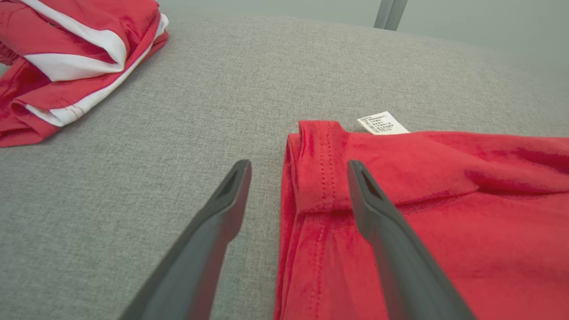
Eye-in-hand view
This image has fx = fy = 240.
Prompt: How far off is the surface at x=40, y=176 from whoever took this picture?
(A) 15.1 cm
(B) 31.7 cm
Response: (A)

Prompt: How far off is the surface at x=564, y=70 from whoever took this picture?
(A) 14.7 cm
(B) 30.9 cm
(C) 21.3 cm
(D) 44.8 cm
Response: (B)

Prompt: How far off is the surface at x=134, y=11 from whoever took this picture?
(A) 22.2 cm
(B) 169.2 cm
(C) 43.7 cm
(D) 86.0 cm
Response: (A)

